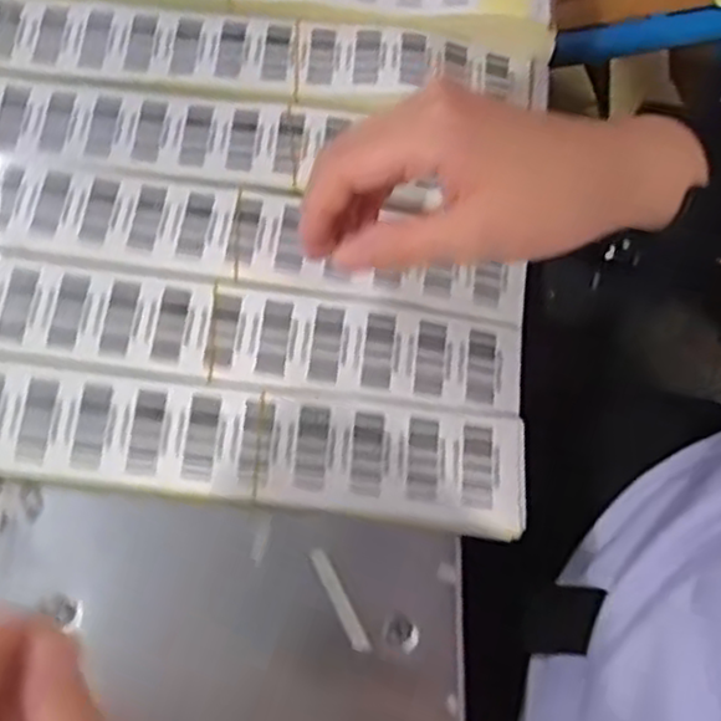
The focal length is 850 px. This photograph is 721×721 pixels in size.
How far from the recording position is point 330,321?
1.360 ft

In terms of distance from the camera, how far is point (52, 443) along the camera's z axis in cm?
38.2

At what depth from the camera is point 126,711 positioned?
1.207 ft

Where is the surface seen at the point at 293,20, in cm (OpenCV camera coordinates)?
(-3.7, -19.3, 46.4)

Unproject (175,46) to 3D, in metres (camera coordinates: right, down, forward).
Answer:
(-0.103, -0.176, 0.456)

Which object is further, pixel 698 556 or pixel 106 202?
pixel 106 202

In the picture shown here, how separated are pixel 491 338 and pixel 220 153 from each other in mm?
174

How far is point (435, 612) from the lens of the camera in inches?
15.42

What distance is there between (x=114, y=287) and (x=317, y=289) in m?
0.101

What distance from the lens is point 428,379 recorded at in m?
0.412

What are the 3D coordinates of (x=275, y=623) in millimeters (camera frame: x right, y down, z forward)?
(-38, 117, 387)

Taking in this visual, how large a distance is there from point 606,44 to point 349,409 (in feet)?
1.082

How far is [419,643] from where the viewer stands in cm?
38.6

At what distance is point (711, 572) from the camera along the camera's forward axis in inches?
14.83

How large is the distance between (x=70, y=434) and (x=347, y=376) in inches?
5.17

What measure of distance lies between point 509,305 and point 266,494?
0.155 meters

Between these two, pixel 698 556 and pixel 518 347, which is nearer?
pixel 698 556

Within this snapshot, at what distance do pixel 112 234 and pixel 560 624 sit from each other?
0.293 m

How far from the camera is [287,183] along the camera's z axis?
44.5cm

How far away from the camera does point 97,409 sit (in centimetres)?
38.8
